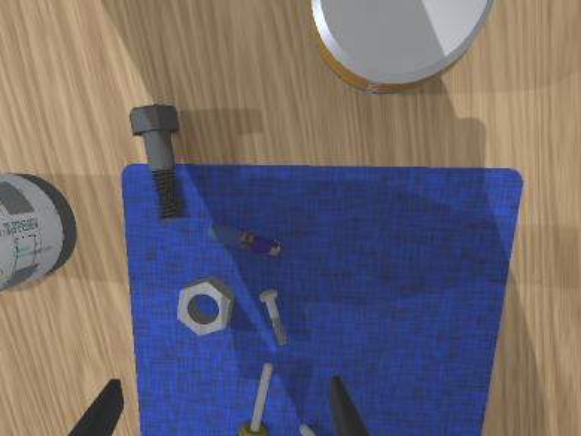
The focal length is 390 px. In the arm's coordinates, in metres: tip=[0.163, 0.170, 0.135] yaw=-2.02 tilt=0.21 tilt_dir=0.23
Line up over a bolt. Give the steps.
Bolt: at (273, 314)
Spot straight below the gripper: (271, 275)
Error right in the image: about 0.003 m
Error up in the image: about -0.024 m
Image right, in the arm's axes = (cos(yaw), sin(yaw)) = (cos(-2.02), sin(-2.02)) = (-0.434, -0.901)
Image up, in the arm's axes = (-sin(yaw), cos(yaw)) = (0.901, -0.434)
Move = error right * image right + error up * image up = 0.003 * (-0.434, -0.901) + (-0.024) * (0.901, -0.434) = (-0.023, 0.008) m
New position = tip + move = (0.163, 0.170) + (-0.023, 0.008) = (0.140, 0.178) m
Length of the move = sqrt((-0.023)^2 + 0.008^2) = 0.024 m
Lined up to begin with (within 0.02 m)? 0.024 >= 0.02, so no
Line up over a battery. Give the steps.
Battery: at (243, 240)
Spot straight below the gripper: (271, 275)
Error right in the image: about -0.016 m
Error up in the image: about 0.024 m
Image right, in the arm's axes = (cos(yaw), sin(yaw)) = (cos(-2.02), sin(-2.02)) = (-0.434, -0.901)
Image up, in the arm's axes = (-sin(yaw), cos(yaw)) = (0.901, -0.434)
Move = error right * image right + error up * image up = -0.016 * (-0.434, -0.901) + 0.024 * (0.901, -0.434) = (0.029, 0.004) m
New position = tip + move = (0.163, 0.170) + (0.029, 0.004) = (0.192, 0.174) m
Length of the move = sqrt(0.029^2 + 0.004^2) = 0.029 m
Lined up to begin with (within 0.02 m)? 0.029 >= 0.02, so no
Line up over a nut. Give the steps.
Nut: at (200, 317)
Spot straight below the gripper: (271, 275)
Error right in the image: about -0.046 m
Error up in the image: about -0.029 m
Image right, in the arm's axes = (cos(yaw), sin(yaw)) = (cos(-2.02), sin(-2.02)) = (-0.434, -0.901)
Image up, in the arm's axes = (-sin(yaw), cos(yaw)) = (0.901, -0.434)
Move = error right * image right + error up * image up = -0.046 * (-0.434, -0.901) + (-0.029) * (0.901, -0.434) = (-0.006, 0.054) m
New position = tip + move = (0.163, 0.170) + (-0.006, 0.054) = (0.157, 0.224) m
Length of the move = sqrt((-0.006)^2 + 0.054^2) = 0.054 m
Lined up to begin with (within 0.02 m)? 0.054 >= 0.02, so no
